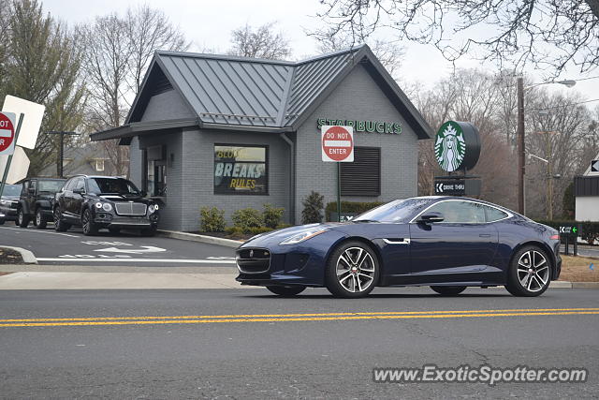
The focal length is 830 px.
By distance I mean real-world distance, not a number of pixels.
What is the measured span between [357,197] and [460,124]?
329 inches

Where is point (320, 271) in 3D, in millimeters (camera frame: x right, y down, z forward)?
(261, 882, 10297)

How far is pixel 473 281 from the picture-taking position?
1133 centimetres

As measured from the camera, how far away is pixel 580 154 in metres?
73.8

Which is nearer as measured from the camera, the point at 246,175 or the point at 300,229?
the point at 300,229

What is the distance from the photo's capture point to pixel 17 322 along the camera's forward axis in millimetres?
7855

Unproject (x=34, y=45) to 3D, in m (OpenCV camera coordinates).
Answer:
(-15.61, -9.08, 48.81)

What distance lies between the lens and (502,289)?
1424 centimetres

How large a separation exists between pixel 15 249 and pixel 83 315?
9209 mm

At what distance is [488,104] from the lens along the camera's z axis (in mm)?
64938

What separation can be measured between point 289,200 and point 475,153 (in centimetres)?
914

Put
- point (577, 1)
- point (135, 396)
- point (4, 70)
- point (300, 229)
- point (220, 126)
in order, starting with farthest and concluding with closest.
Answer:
1. point (4, 70)
2. point (220, 126)
3. point (577, 1)
4. point (300, 229)
5. point (135, 396)

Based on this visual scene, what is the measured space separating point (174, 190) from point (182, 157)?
124 cm

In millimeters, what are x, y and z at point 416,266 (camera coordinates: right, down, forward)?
(1547, 875, 10930)

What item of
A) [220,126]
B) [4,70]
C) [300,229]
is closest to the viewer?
[300,229]

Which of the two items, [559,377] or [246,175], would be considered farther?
[246,175]

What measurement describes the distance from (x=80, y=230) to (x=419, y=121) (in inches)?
490

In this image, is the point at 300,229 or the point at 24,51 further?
the point at 24,51

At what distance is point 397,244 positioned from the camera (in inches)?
426

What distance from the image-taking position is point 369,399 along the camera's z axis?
519 cm

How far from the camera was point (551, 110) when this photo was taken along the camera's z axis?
6862cm

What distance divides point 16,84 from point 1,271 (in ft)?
120

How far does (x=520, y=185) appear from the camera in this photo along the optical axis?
34.4m
